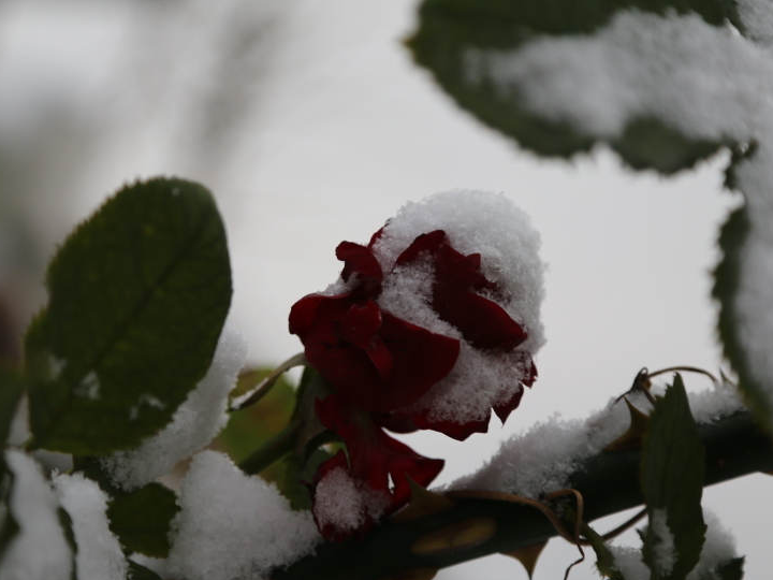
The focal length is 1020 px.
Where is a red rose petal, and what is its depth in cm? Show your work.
Pixel: (372, 461)
Edge pixels: (323, 400), (404, 504)
Size in the image = √((404 − 323)² + (504 − 400)²) = 132 px
True size ≈ 2.3 cm
Distance = focal length × true size ÷ size in the image = 1020 × 2.3 ÷ 132 = 17.8 cm
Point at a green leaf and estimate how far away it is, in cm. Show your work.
Pixel: (128, 319)
Edge pixels: (67, 451), (190, 183)
Size in the image = √((190 − 67)² + (451 − 183)²) = 295 px
True size ≈ 4.3 cm
Distance = focal length × true size ÷ size in the image = 1020 × 4.3 ÷ 295 = 14.9 cm
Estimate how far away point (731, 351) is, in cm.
12.5
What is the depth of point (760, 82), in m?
0.138
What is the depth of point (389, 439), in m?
0.179
